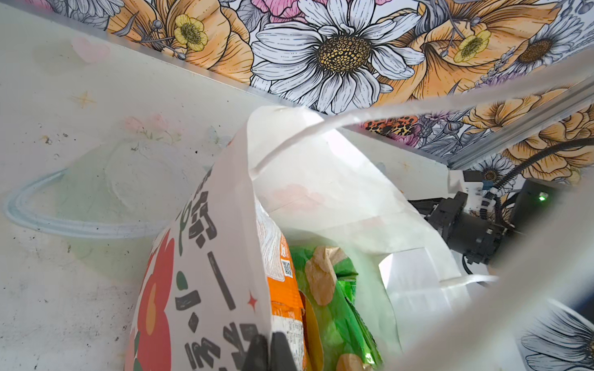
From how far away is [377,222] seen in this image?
216 mm

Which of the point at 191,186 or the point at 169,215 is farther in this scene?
the point at 191,186

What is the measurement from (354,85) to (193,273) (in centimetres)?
58.7

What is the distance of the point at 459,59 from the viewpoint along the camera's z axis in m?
0.607

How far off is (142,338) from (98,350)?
164mm

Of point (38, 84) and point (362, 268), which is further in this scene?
point (38, 84)

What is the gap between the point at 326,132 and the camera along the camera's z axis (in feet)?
0.514

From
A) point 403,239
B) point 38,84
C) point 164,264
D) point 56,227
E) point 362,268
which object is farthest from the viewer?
point 38,84

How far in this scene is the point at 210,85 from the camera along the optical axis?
0.504 meters

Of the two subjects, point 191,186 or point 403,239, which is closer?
point 403,239

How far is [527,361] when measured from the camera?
0.715m

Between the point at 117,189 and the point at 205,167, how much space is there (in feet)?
0.415

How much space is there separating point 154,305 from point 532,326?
2.943ft

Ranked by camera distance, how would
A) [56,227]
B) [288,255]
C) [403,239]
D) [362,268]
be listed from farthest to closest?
[56,227], [362,268], [403,239], [288,255]

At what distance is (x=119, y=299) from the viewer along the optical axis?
0.288m

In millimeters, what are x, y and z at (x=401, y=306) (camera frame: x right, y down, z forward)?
(84, 93, 232)

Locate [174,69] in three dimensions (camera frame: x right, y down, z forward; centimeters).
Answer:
(-21.8, -19.2, 47.4)

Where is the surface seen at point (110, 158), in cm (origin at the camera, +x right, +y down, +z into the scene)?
(-25.2, -3.4, 34.8)

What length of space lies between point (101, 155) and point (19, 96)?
0.389ft

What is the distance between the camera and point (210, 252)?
11.8cm

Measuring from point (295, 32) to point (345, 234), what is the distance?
0.404 meters

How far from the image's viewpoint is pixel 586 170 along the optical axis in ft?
2.307

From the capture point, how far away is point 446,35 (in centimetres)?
55.7
